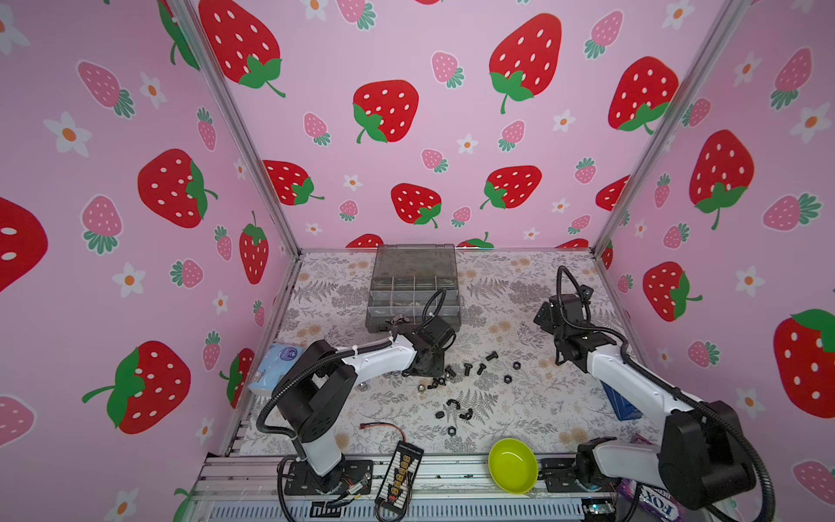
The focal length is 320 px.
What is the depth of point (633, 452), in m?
0.554
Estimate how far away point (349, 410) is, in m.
0.857
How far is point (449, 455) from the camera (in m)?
0.797
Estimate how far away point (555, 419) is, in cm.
84.3
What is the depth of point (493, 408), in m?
0.861
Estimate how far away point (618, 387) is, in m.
0.549
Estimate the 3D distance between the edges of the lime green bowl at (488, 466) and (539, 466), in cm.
11.7
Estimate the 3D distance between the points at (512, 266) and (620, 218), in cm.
41.0
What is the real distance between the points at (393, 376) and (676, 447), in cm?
65.7
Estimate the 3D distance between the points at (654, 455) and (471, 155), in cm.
85.0
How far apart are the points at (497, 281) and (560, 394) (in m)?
0.425
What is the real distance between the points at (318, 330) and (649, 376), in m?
0.871
